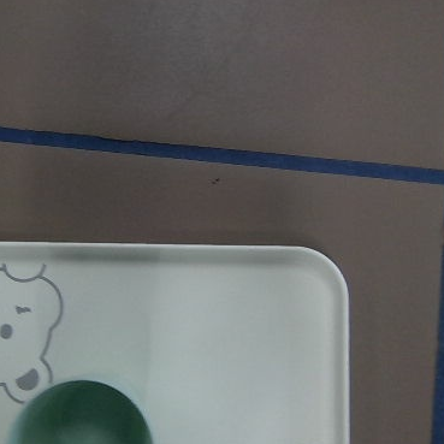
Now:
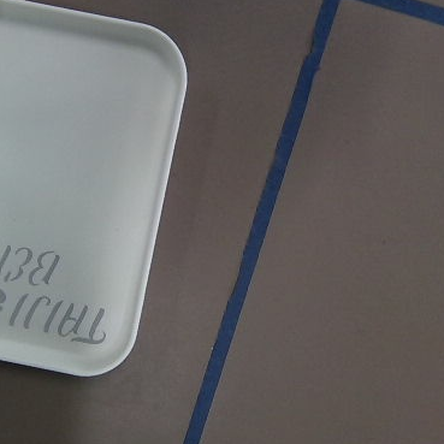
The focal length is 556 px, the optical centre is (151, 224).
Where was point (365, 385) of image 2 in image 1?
out of view
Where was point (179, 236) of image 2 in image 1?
[365, 439]
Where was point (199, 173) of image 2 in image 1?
[370, 373]
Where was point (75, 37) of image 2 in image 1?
[229, 267]
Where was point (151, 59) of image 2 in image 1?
[303, 274]
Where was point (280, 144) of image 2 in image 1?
[441, 331]
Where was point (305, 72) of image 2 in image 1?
out of view
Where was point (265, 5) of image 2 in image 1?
[396, 207]
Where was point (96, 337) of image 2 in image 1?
out of view
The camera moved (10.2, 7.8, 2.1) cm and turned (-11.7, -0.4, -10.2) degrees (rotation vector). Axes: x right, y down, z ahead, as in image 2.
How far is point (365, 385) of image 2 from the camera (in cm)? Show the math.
Same point in image 1: out of view, so can't triangulate
Depth by eye ≈ 36.6 cm
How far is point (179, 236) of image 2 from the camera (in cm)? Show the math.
Same point in image 1: (365, 439)
Lens distortion: small
With the camera's turn undone = (365, 439) rotated by (11.7, 0.4, 10.2) degrees = (327, 349)
Disparity in x = 327 − 179 = 148 px
Pixels from centre = 327 − 151 = 176 px
Depth = (focal length × move right − pixels from centre × move ahead) ÷ disparity = (556 × 10.2 − 176 × 2.1) ÷ 148 = (5671.2 − 369.6) ÷ 148 = 5301.6 ÷ 148 = 35.8 cm
